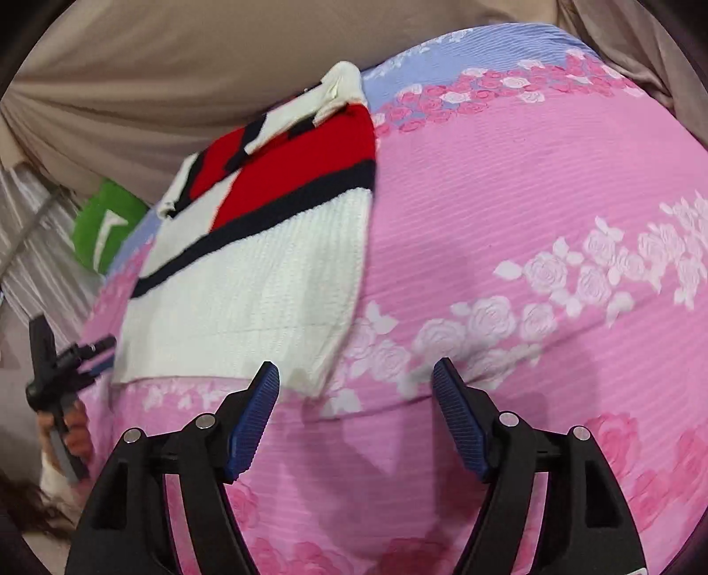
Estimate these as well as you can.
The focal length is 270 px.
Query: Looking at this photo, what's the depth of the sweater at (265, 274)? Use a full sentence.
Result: The estimated depth of the sweater at (265, 274) from the camera is 20.6 cm.
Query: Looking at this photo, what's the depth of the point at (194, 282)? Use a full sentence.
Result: The estimated depth of the point at (194, 282) from the camera is 25.8 cm.
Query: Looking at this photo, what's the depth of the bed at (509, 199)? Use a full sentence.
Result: The estimated depth of the bed at (509, 199) from the camera is 14.4 cm.
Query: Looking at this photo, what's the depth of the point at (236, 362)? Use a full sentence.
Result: The estimated depth of the point at (236, 362) from the camera is 17.7 cm.
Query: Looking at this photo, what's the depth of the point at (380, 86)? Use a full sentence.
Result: The estimated depth of the point at (380, 86) from the camera is 31.3 cm.
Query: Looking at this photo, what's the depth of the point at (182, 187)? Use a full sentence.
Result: The estimated depth of the point at (182, 187) from the camera is 44.2 cm.
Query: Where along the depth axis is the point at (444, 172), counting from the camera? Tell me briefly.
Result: The camera depth at the point at (444, 172) is 18.0 cm.
